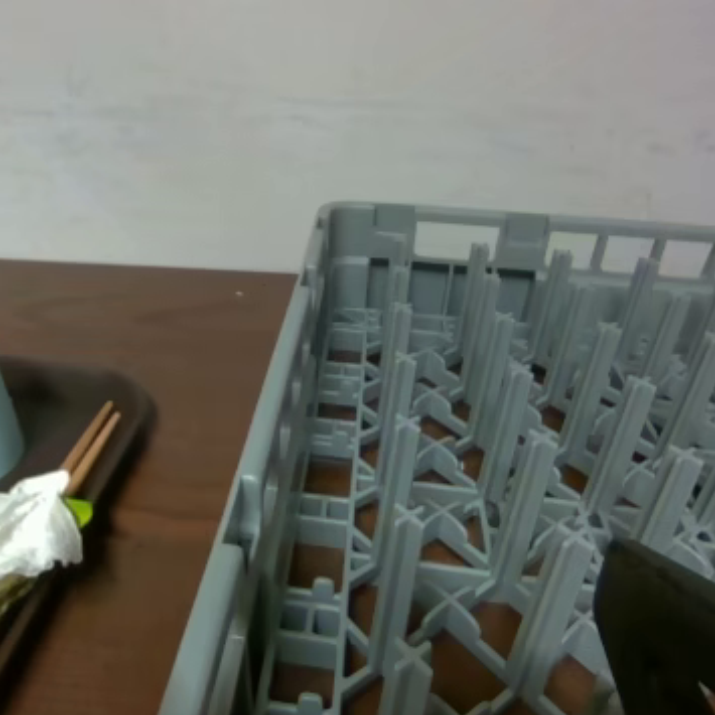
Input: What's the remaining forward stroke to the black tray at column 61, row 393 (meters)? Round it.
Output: 0.31
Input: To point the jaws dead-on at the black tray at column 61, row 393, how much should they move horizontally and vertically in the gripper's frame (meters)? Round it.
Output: left by 0.14; down by 0.13
